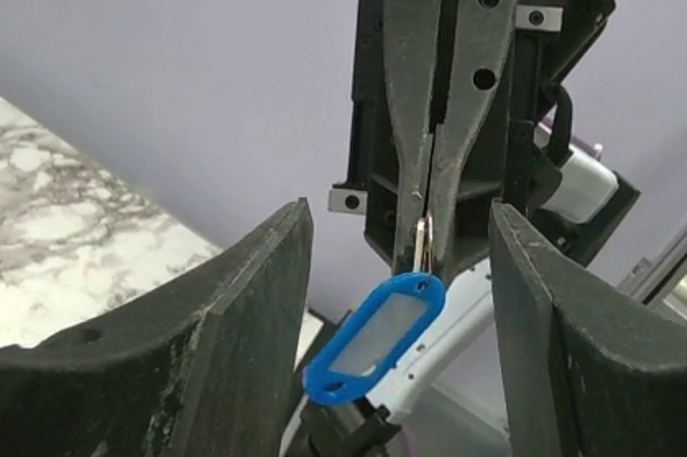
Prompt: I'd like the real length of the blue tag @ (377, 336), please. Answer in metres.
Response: 0.043 meters

